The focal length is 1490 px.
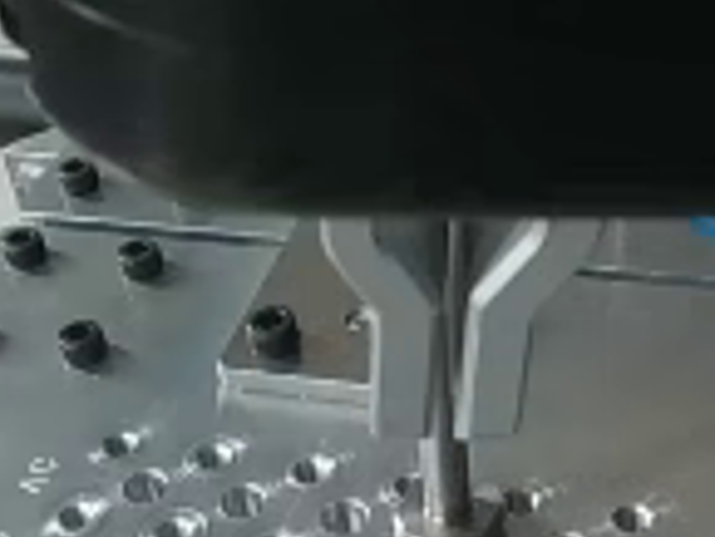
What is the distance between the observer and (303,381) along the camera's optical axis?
0.296 meters

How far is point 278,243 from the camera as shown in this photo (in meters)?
0.342

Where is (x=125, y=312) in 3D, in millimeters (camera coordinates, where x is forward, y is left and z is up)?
(329, 51, -10)

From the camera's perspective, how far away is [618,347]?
30.1 centimetres

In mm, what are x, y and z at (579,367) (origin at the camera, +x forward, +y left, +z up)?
(297, -44, -20)

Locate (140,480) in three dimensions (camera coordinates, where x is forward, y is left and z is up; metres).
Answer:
(0.286, 0.042, -0.041)

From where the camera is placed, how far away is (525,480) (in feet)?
0.900

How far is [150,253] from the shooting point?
1.105ft

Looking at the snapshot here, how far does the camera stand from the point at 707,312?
1.004 ft

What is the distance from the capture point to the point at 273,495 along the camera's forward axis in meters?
0.278

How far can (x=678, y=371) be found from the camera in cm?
29.3

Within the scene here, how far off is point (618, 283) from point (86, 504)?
12.0cm

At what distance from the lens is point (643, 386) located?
11.42 inches
